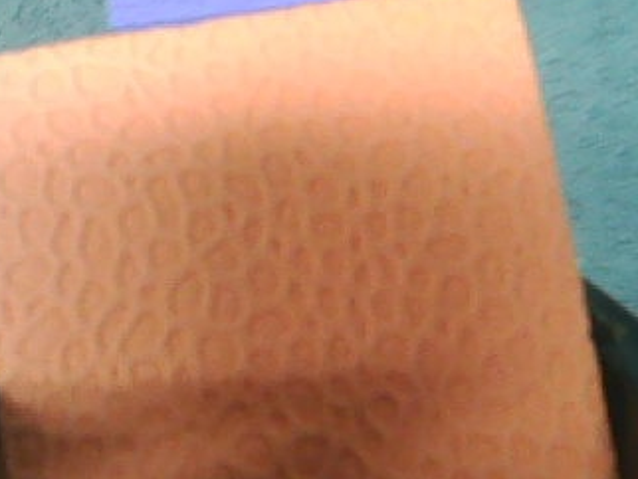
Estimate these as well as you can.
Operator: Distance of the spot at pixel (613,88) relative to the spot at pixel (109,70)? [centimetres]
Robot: 21.9 cm.
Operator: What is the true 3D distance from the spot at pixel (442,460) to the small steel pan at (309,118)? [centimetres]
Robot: Not in frame.
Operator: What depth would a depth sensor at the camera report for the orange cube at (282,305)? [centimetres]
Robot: 9.4 cm.
